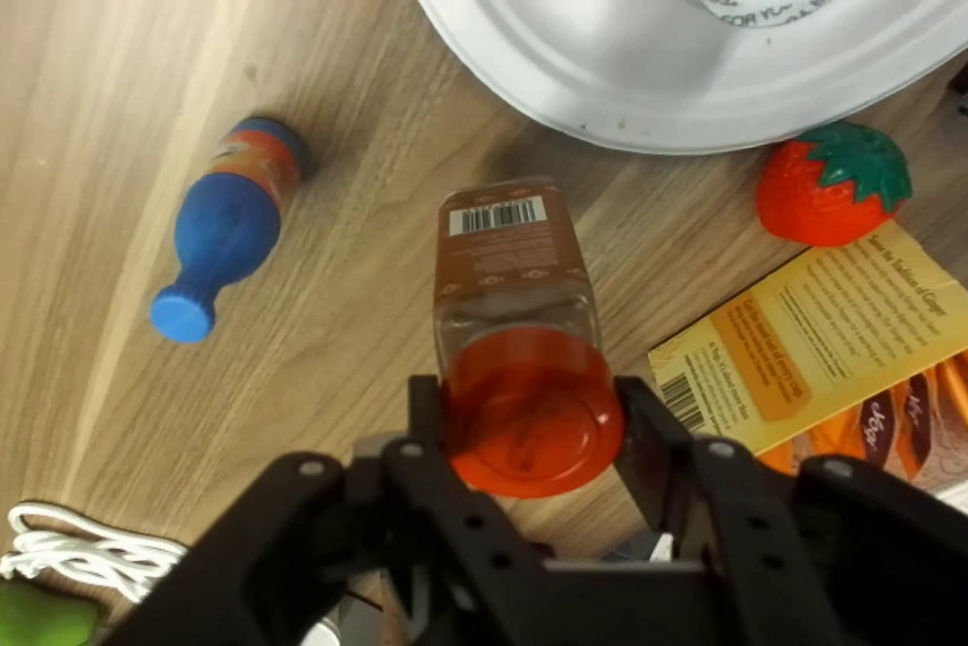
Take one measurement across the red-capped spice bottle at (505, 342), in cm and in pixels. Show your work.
Physical span ~ 4.2 cm
Opposite edges: (438, 355), (597, 325)
Span in pixels = sqrt((597 - 438)**2 + (355 - 325)**2) = 162 px
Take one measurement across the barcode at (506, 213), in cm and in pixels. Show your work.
Physical span ~ 2.9 cm
Opposite edges: (449, 223), (543, 207)
Span in pixels = sqrt((543 - 449)**2 + (223 - 207)**2) = 95 px
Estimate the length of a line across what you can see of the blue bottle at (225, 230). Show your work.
Physical span ~ 3.1 cm
Opposite edges: (182, 203), (265, 257)
Span in pixels = sqrt((265 - 182)**2 + (257 - 203)**2) = 99 px
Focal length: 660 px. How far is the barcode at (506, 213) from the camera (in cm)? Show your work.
Distance = focal length * physical span / span in pixels = 660 * 2.9 / 95 = 20.1 cm
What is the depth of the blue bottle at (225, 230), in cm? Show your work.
Distance = focal length * physical span / span in pixels = 660 * 3.1 / 99 = 20.7 cm
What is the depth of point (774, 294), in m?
0.28
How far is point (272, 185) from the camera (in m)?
0.23
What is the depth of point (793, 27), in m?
0.22
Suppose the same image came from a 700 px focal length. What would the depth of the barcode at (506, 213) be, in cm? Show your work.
Distance = focal length * physical span / span in pixels = 700 * 2.9 / 95 = 21.4 cm
